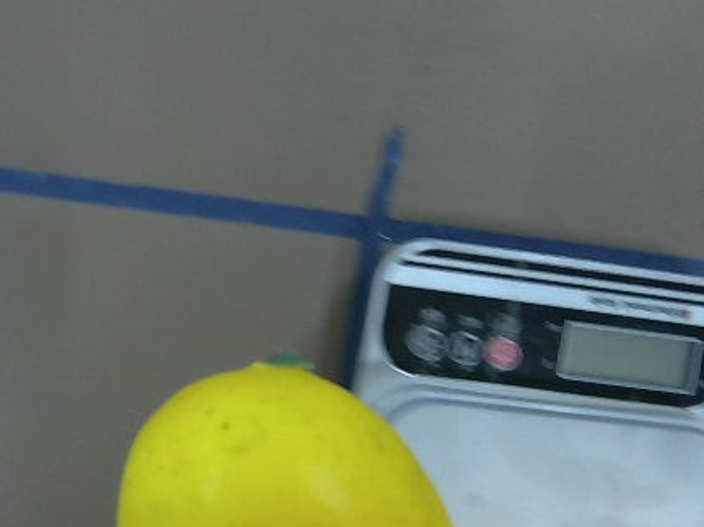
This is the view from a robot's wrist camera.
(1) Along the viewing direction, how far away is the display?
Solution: 29.4 centimeters
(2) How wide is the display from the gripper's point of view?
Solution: 2.0 centimeters
